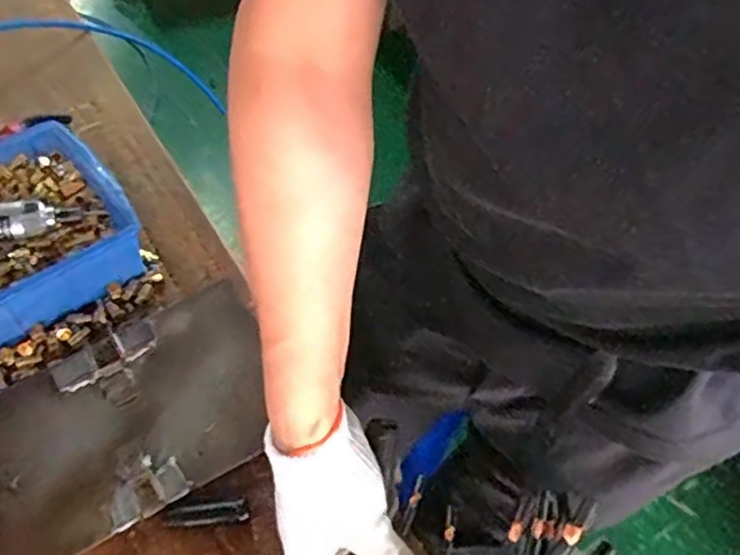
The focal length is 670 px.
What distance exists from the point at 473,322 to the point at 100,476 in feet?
1.113

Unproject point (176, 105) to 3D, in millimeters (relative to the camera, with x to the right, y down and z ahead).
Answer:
(-567, -502, 1875)

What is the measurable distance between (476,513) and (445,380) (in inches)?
13.00

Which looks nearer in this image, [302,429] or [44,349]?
[302,429]

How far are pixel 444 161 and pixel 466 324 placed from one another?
224 millimetres

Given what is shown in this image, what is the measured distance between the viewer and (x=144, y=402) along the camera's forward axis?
59.1 centimetres

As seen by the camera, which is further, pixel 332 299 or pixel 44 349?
pixel 44 349

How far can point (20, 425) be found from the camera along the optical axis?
0.573 meters

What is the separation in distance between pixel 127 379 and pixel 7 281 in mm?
170

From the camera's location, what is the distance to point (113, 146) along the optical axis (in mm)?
798

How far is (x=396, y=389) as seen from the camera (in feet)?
2.325

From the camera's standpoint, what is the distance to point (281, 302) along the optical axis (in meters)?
0.409

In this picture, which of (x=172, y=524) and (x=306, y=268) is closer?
(x=306, y=268)

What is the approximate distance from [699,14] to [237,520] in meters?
0.477

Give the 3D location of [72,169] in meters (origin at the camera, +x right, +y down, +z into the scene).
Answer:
(-0.321, -0.116, 0.683)

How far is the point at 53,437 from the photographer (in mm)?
566

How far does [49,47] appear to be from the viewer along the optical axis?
885 millimetres

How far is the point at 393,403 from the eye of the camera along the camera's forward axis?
0.705 metres

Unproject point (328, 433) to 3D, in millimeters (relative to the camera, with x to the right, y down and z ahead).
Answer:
(-28, 99, 428)

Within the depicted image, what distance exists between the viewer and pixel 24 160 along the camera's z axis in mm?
683

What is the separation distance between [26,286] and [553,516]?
1.552 feet

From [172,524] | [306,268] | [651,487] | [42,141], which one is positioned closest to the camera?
[306,268]

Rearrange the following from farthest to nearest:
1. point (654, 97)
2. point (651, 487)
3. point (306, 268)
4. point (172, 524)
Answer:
point (651, 487) → point (172, 524) → point (306, 268) → point (654, 97)
